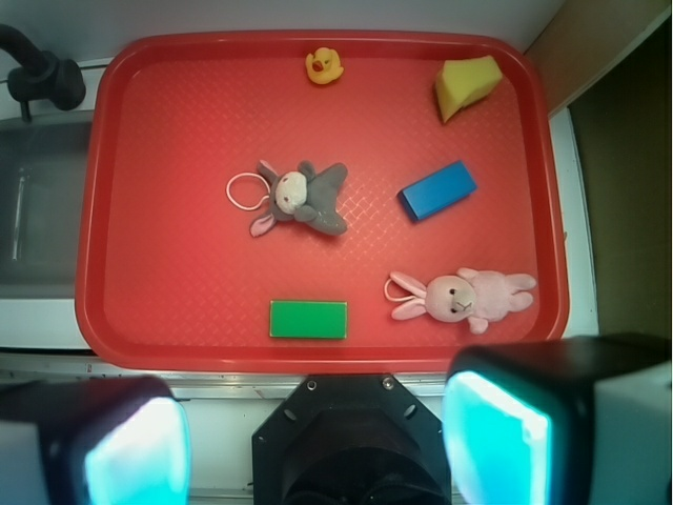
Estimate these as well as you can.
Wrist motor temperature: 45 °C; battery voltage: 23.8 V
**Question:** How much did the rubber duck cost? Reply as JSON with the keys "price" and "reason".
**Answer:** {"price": null, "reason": "The photo doesn't show what the duck cost, so I can't tell."}

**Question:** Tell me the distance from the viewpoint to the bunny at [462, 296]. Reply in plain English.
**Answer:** Close to 261 millimeters.

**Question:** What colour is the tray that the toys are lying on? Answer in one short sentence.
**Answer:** The tray is red.

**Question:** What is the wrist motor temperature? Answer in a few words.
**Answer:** 45 °C

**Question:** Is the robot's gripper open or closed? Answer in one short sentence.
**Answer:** The gripper is open.

